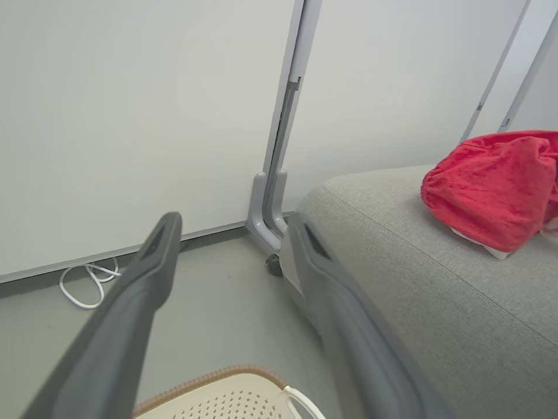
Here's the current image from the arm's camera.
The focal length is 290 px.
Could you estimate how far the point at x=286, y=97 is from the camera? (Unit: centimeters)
75.0 centimeters.
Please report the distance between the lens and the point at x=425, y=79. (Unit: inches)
41.0 inches.
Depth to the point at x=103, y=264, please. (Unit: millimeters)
701 millimeters.
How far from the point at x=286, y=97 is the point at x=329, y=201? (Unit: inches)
13.6 inches.
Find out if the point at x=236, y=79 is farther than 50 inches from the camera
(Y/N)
N.
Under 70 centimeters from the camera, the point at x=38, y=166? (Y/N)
Y.
